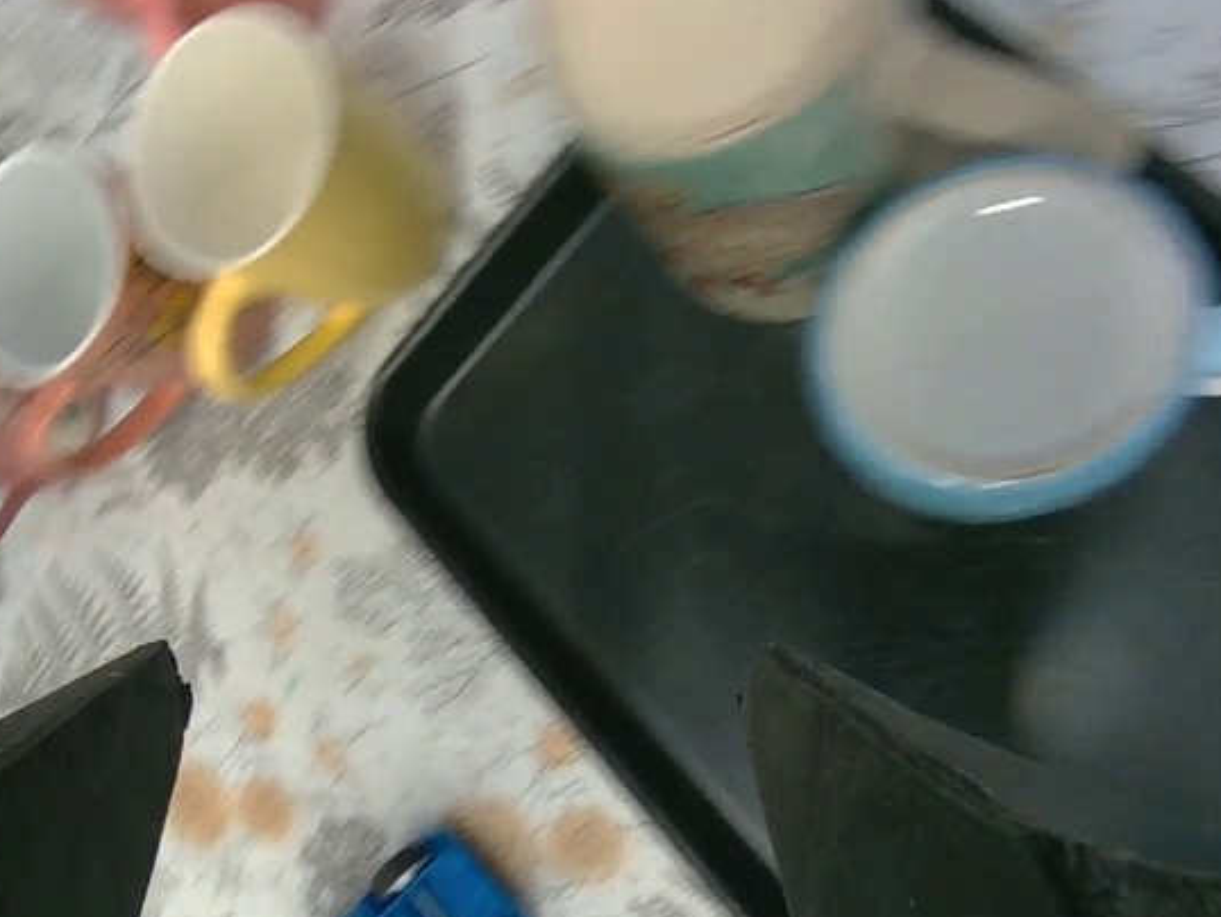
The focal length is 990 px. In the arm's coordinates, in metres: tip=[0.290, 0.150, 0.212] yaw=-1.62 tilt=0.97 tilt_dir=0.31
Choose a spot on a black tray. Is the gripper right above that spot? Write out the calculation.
Black tray: at (1160, 636)
Going straight down, the gripper lands at: (746, 599)
Offset right in the image: about 0.118 m
Offset up in the image: about -0.008 m
Image right, in the arm's axes = (cos(yaw), sin(yaw)) = (cos(-1.62), sin(-1.62)) = (-0.049, -0.999)
Image up, in the arm's axes = (-sin(yaw), cos(yaw)) = (0.999, -0.049)
Move = offset right * image right + offset up * image up = 0.118 * (-0.049, -0.999) + (-0.008) * (0.999, -0.049) = (-0.014, -0.117) m
Goal = tip + move = (0.290, 0.150) + (-0.014, -0.117) = (0.276, 0.033) m
Distance to move = sqrt((-0.014)^2 + (-0.117)^2) = 0.118 m
Lined up (within 0.02 m)? 0.118 >= 0.02, so no
